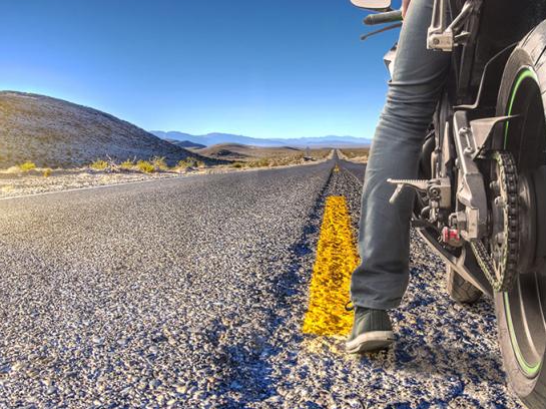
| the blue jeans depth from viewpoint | 1.33 m |
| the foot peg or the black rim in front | The black rim |
